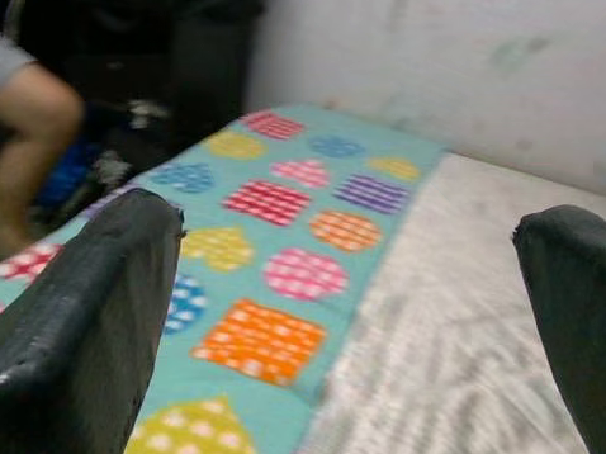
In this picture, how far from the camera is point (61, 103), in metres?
Estimated at 1.033 m.

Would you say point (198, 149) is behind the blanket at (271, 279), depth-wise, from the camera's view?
Yes

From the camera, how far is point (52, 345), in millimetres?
Around 59 mm.

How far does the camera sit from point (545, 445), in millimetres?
Close to 565 mm.

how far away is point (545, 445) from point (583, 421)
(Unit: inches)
They're about 22.1 in apart.

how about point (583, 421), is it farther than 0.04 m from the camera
Yes

